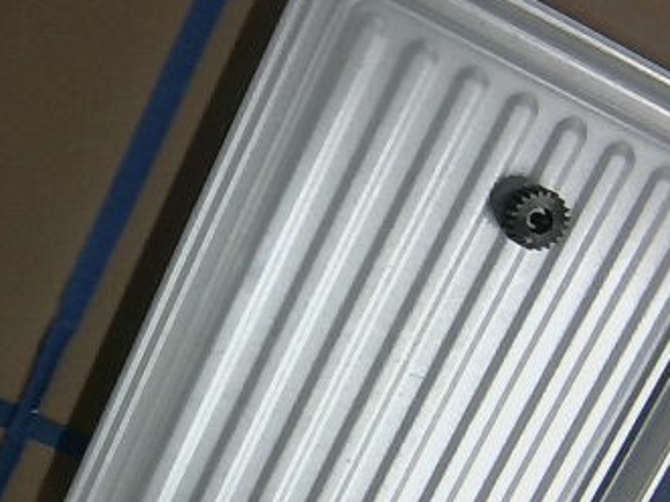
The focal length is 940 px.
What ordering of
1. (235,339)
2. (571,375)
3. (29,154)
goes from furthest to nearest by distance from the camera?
1. (571,375)
2. (235,339)
3. (29,154)

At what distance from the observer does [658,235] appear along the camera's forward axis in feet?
1.149

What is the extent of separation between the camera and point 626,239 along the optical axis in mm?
349

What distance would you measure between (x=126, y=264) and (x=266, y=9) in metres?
0.099

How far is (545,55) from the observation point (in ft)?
1.086

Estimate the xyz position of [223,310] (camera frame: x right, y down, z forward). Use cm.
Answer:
(-3.9, 2.1, 33.0)

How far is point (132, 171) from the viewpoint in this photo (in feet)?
1.040

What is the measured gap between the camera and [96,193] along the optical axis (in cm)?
31.6

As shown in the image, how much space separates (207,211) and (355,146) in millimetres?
56

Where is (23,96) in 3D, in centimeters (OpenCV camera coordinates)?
(-10.3, -5.1, 30.6)

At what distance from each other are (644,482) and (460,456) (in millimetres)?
72

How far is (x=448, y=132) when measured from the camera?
33.0cm

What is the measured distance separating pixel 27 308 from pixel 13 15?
3.88 inches

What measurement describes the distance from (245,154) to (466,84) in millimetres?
80

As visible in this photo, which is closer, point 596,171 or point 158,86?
point 158,86

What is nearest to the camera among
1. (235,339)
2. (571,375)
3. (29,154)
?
(29,154)

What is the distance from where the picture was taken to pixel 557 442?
0.361 metres

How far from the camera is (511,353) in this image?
13.80 inches

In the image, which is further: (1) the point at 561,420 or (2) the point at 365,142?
(1) the point at 561,420

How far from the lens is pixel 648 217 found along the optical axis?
34.8 cm

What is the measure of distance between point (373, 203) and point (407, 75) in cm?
4.5

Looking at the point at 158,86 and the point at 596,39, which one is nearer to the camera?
the point at 158,86

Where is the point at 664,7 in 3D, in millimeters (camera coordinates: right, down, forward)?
(114, -84, 336)
